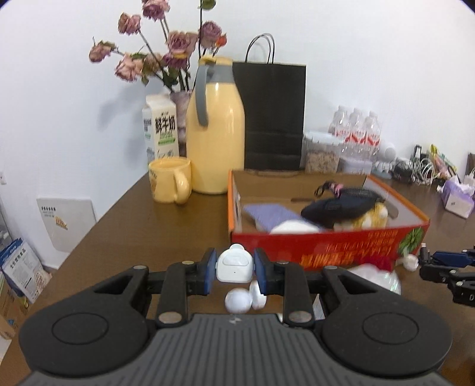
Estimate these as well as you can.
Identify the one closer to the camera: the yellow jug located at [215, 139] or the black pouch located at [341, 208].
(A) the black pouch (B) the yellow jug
(A) the black pouch
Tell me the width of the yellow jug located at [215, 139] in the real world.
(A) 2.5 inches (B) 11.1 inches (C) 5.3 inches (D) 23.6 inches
(C) 5.3 inches
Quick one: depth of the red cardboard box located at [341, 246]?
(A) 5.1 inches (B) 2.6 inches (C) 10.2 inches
(C) 10.2 inches
